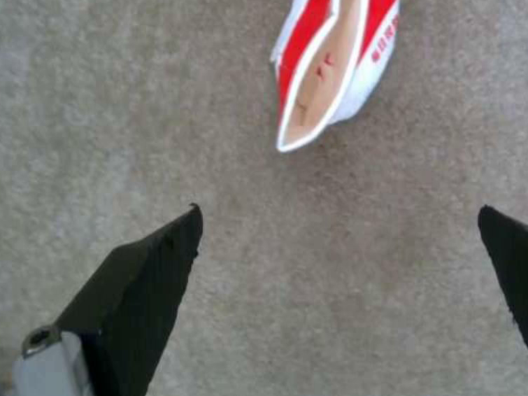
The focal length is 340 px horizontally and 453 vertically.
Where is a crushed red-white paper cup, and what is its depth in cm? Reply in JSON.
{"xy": [333, 48], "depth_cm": 17.3}
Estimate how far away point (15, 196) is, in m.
0.278
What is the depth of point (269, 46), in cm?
27.5
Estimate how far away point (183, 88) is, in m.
0.276
